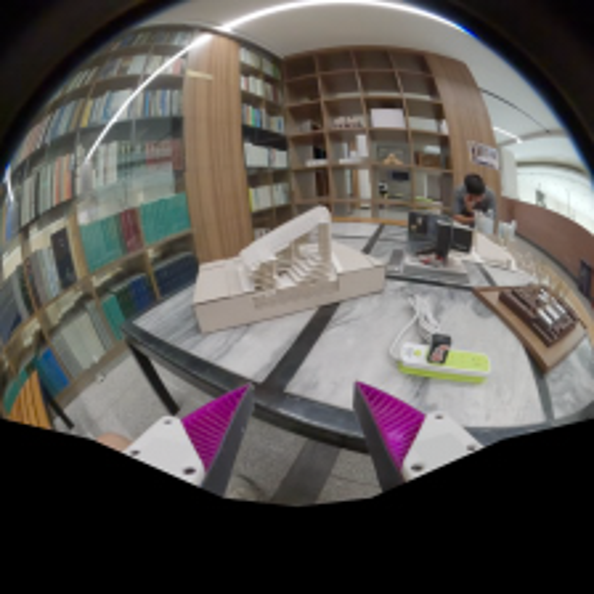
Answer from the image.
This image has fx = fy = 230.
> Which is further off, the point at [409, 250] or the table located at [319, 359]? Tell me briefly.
That would be the point at [409, 250].
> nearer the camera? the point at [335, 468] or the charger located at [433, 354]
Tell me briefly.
The charger located at [433, 354] is nearer.
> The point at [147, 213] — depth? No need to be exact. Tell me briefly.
Close to 122 centimetres.
